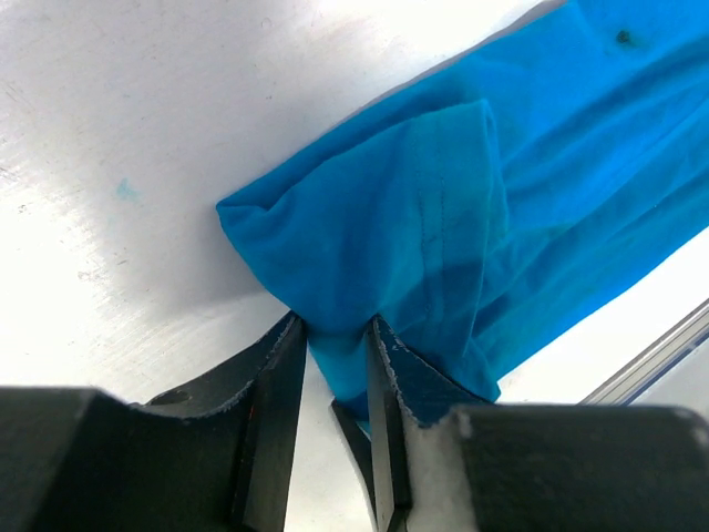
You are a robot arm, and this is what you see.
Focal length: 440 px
Could you figure out which of point <71, 215> and point <679, 210> is farther away?

It would be point <679, 210>.

I want the one farther from the camera, point <345, 413> or point <274, 73>.

Point <345, 413> is the farther one.

How far back from the lens is point <201, 16>, in cm? Round it.

Close to 10 cm.

Which sits further from the lens, point <294, 467> or point <340, 249>?

That would be point <294, 467>.

